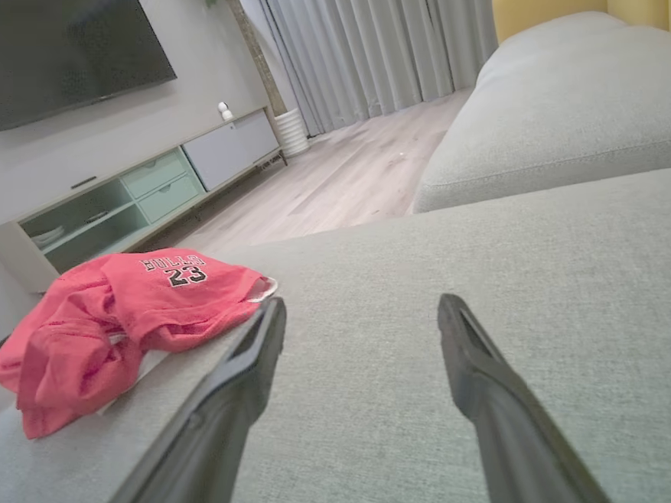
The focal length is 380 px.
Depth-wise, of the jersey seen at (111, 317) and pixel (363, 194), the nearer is the jersey seen at (111, 317).
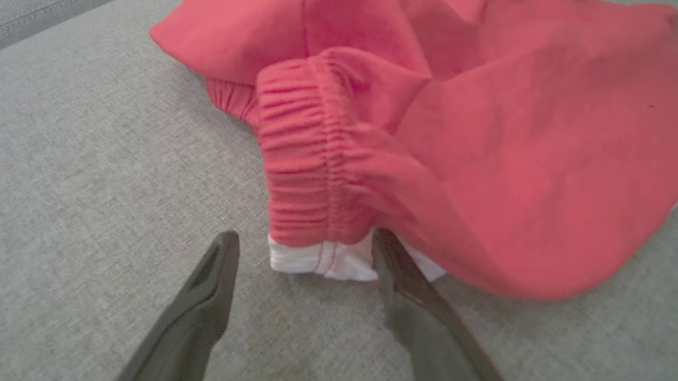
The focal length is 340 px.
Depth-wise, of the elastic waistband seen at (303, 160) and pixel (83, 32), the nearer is the elastic waistband seen at (303, 160).
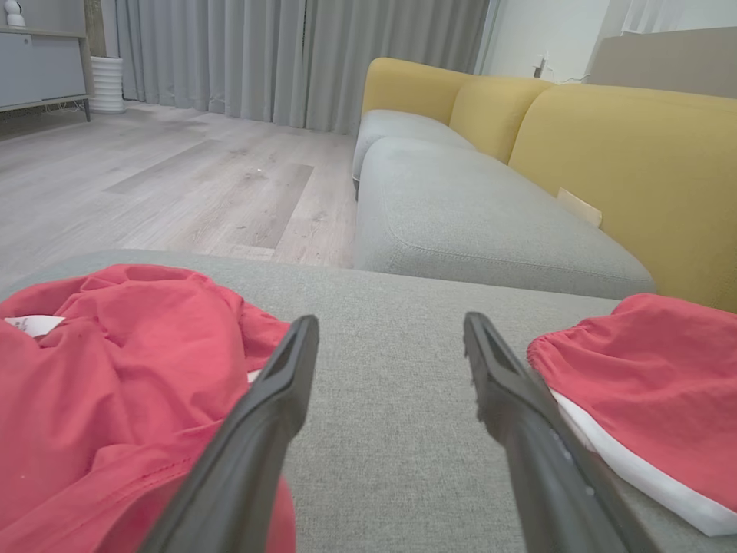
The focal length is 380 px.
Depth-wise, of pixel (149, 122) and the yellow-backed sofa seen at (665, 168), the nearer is the yellow-backed sofa seen at (665, 168).
